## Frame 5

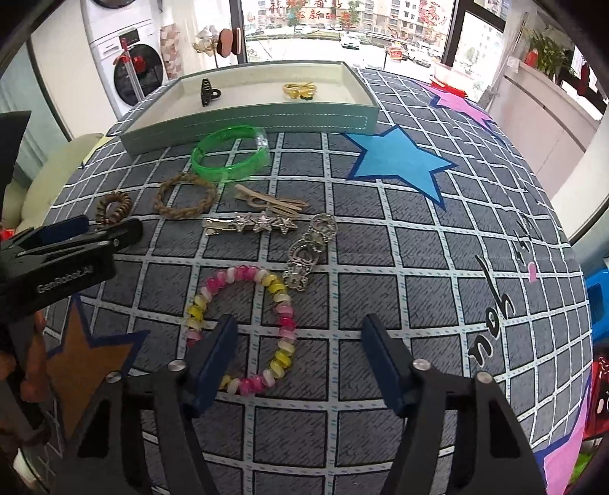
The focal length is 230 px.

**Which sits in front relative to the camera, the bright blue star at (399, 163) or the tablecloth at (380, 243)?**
The tablecloth

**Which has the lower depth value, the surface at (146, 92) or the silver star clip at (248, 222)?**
The silver star clip at (248, 222)

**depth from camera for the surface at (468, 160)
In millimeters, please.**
206 mm

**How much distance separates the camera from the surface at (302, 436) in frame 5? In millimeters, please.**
94 mm

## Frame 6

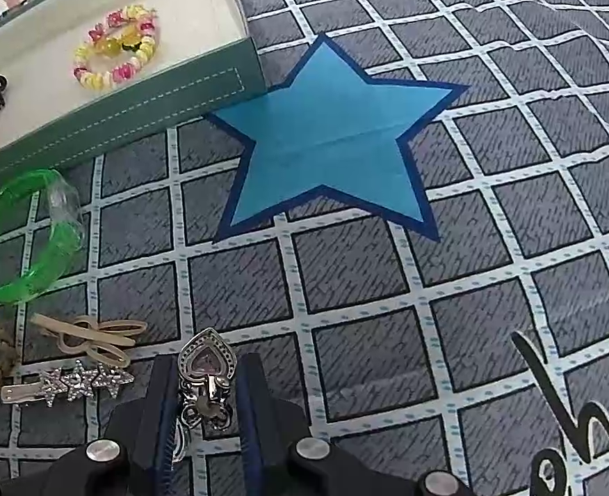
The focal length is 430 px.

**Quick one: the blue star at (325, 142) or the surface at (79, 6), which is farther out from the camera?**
The surface at (79, 6)

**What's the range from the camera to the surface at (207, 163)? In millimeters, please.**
191 mm

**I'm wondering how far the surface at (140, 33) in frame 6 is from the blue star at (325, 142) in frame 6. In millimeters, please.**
152 mm

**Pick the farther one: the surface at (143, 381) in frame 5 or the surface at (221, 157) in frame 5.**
The surface at (221, 157) in frame 5

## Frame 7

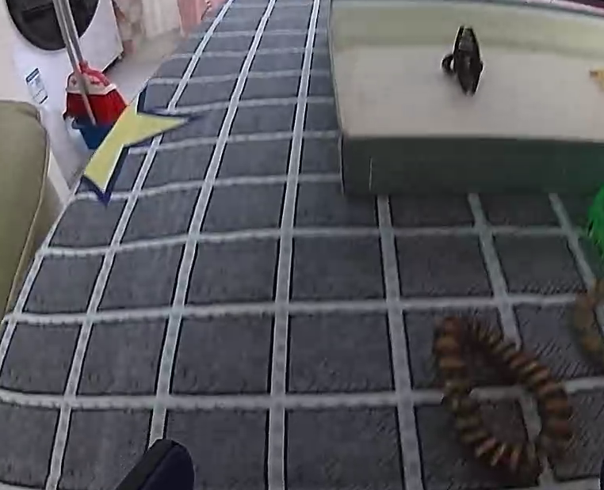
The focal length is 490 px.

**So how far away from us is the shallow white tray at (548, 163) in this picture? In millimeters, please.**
206 mm

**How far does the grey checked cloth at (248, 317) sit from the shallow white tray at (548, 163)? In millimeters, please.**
151 mm

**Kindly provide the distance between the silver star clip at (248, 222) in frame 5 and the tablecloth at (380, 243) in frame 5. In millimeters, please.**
89 mm

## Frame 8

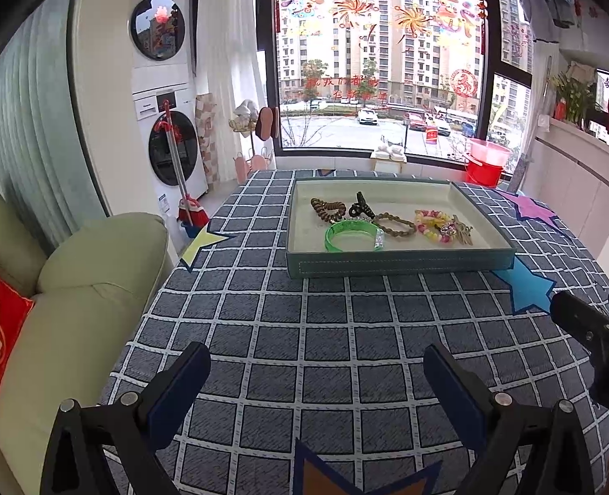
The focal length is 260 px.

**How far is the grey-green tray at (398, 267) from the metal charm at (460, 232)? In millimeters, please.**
142 mm

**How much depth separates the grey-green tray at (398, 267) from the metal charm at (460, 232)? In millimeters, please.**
57 mm

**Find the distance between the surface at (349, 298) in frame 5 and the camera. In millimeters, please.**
131 mm

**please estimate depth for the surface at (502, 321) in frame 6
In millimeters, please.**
140 mm

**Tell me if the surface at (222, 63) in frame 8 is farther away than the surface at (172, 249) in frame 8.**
Yes

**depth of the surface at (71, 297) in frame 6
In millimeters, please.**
168 mm

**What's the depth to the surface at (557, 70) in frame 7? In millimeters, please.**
311 mm

